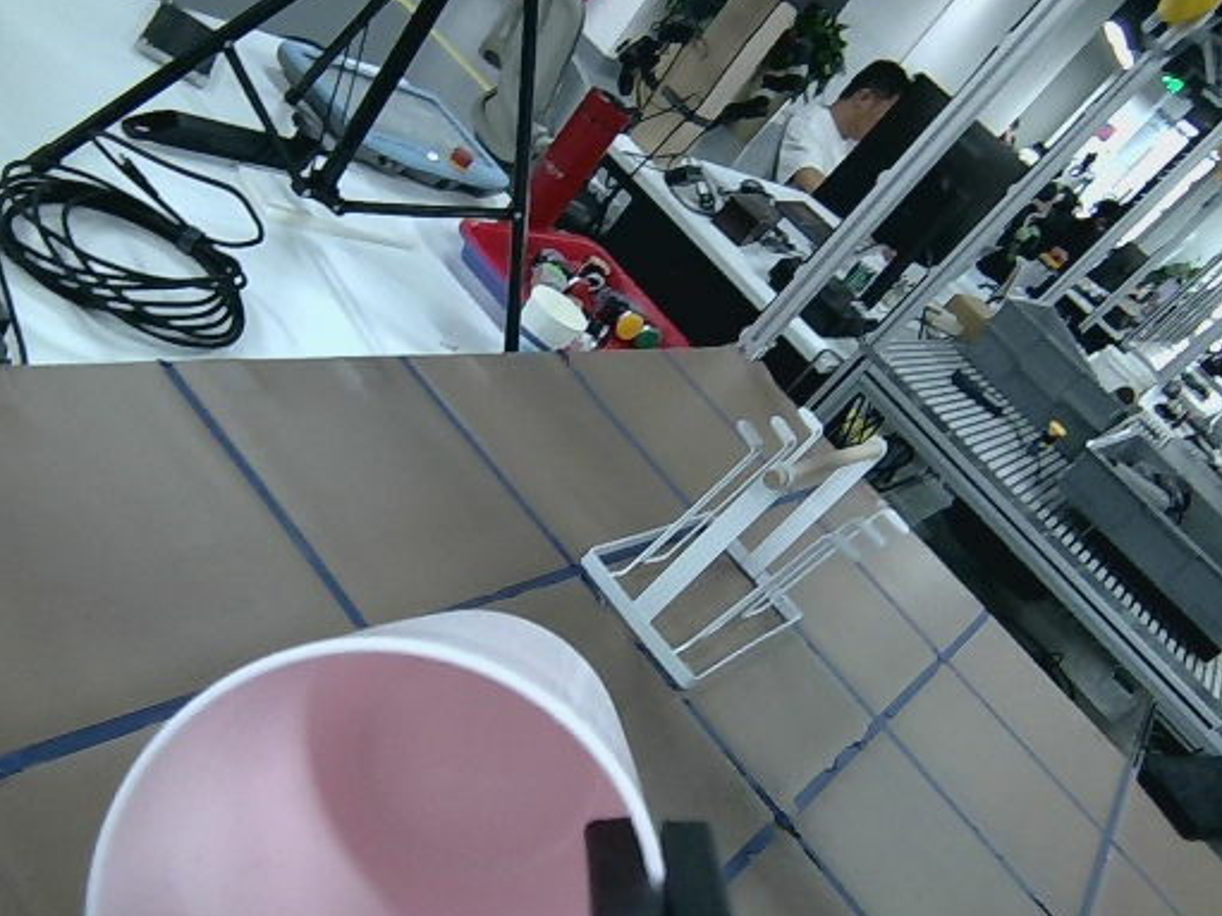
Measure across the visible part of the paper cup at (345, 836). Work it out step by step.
True size: about 7.7 cm
Edge pixels: (89, 888), (635, 779)
Apparent size = sqrt((635 - 89)^2 + (888 - 779)^2) = 557 px
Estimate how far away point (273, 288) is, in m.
1.045
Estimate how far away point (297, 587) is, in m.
0.661
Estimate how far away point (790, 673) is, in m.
0.969
